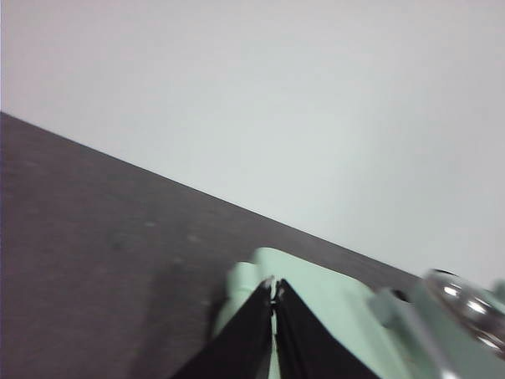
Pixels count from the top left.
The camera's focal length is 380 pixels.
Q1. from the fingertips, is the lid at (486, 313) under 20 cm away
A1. No.

